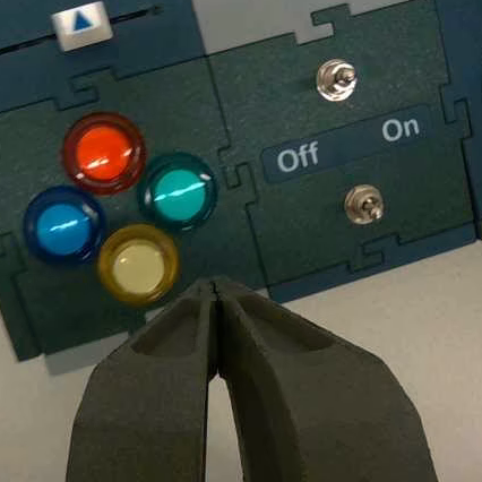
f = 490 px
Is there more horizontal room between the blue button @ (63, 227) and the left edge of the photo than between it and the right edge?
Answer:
no
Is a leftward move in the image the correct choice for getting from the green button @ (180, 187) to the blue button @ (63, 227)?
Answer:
yes
